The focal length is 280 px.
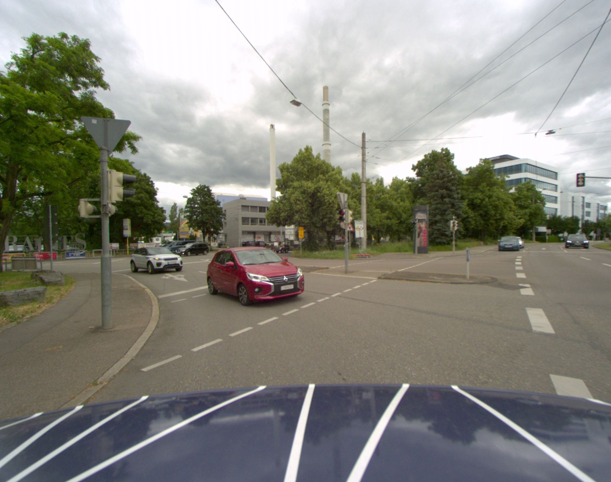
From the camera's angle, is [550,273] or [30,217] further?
[30,217]

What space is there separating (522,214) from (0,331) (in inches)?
3111

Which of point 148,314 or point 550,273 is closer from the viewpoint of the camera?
point 148,314

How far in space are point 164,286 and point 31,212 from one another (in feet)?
141

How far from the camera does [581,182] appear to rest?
20414 mm

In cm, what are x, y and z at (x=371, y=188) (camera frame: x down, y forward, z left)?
(-983, 5174, -1243)

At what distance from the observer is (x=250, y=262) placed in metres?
9.63

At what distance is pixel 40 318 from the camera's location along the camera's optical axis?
6462 mm

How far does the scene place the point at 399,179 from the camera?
6206 centimetres

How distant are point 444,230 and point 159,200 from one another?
44.1 m

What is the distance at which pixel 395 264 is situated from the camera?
59.1ft

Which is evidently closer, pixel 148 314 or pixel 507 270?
pixel 148 314

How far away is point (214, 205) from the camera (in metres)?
49.8

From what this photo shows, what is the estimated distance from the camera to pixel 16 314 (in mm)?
6837

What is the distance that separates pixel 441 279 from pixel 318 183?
24268 mm

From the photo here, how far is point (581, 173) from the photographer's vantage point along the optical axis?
67.0ft

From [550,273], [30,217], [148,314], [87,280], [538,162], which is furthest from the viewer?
[538,162]

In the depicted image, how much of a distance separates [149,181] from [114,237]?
9523 millimetres

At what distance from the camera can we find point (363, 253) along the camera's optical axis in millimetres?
28090

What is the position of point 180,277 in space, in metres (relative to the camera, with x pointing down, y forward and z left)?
(2.00, 15.46, 6.88)

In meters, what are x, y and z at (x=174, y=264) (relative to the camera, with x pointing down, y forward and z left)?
(1.46, 17.16, 7.96)

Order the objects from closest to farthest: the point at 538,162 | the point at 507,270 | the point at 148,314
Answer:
the point at 148,314 → the point at 507,270 → the point at 538,162

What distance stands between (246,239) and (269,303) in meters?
71.7
